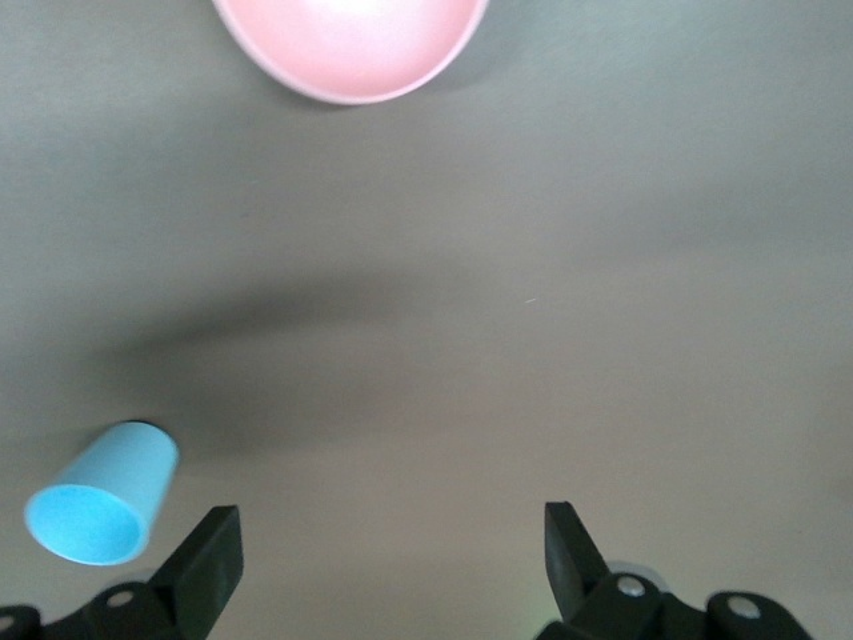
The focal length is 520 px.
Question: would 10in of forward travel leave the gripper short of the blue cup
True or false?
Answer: False.

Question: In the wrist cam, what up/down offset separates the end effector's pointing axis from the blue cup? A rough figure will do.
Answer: 4in down.

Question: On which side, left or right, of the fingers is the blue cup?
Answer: Left.

